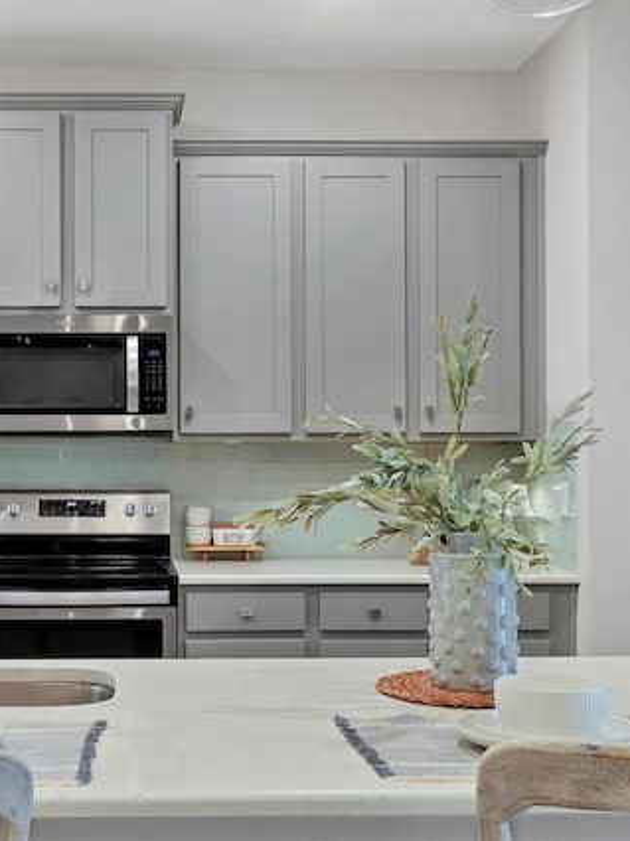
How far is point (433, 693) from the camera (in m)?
1.879
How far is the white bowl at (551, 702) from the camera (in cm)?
152.0
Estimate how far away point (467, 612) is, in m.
1.876
